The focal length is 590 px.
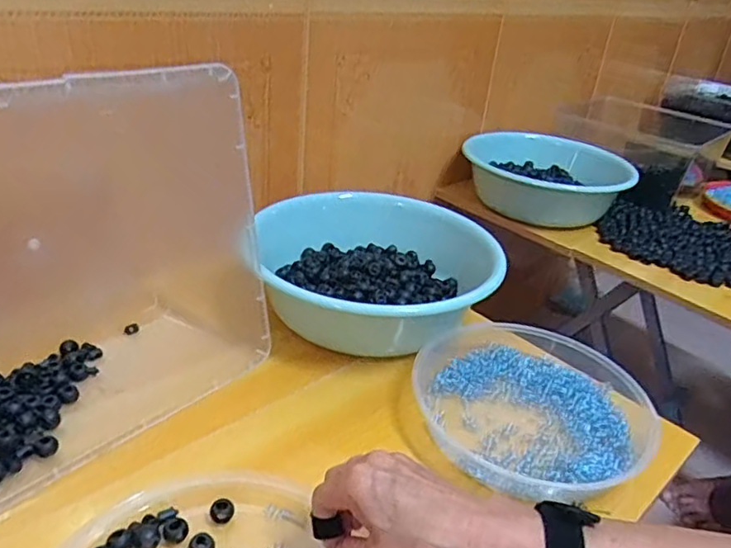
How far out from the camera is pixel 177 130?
23.25 inches

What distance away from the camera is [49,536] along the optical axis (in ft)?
1.439

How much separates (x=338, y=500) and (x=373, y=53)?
33.10 inches

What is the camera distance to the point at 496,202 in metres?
0.992

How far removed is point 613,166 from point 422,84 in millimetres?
390

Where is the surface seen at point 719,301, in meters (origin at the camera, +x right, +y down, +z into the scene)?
(0.516, 0.040, 0.849)

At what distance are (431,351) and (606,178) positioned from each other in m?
0.668

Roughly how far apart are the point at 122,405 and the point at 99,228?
0.194 m

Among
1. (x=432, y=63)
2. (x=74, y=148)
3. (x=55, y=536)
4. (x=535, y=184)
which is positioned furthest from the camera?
(x=432, y=63)

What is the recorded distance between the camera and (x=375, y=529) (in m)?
0.360

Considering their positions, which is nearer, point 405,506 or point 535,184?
point 405,506

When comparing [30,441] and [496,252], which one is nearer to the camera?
[30,441]

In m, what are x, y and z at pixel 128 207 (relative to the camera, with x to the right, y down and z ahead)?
(-0.252, -0.071, 0.629)

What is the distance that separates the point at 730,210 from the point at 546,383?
2.419 ft

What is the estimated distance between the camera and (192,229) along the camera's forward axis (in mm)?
654

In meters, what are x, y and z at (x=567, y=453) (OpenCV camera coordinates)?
(0.186, 0.165, 0.539)

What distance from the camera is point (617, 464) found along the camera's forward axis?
0.518 metres

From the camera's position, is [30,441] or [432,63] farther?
[432,63]

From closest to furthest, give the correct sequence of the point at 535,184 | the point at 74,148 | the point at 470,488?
the point at 470,488 < the point at 74,148 < the point at 535,184

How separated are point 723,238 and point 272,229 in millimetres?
786

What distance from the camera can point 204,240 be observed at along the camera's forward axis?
661mm

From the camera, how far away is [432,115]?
119.4cm

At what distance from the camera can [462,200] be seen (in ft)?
3.517
